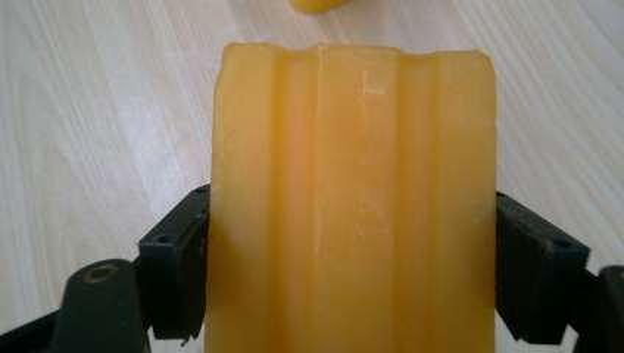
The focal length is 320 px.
[request] The surface at (100,284) and the orange ribbed block at (352,199): distance in mm? A rough figure will do. If it isn't there, say not visible.
[reply] Somewhere around 52 millimeters.
